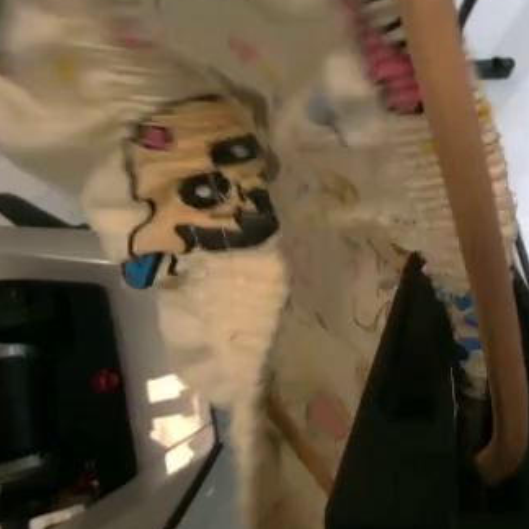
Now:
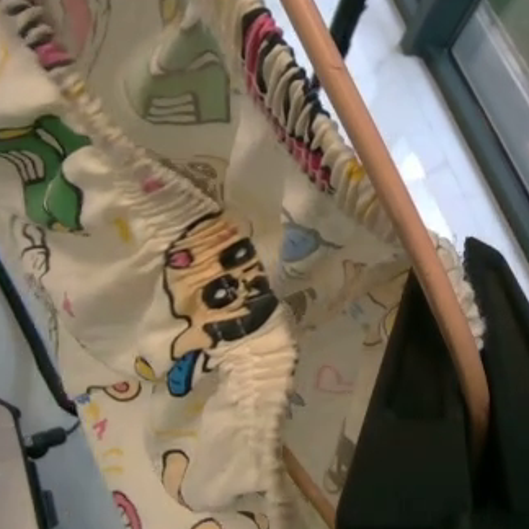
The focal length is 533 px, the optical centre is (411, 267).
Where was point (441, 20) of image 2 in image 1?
out of view
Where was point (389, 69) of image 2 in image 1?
out of view
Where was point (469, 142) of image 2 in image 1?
out of view
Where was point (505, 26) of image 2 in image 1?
out of view
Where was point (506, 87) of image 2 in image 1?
out of view
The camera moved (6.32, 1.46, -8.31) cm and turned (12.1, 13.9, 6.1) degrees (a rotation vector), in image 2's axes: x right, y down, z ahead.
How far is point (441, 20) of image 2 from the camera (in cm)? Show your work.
In image 1: out of view, so can't triangulate
Estimated depth ≈ 178.6 cm
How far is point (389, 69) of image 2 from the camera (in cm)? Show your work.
In image 1: out of view, so can't triangulate
Estimated depth ≈ 178.7 cm
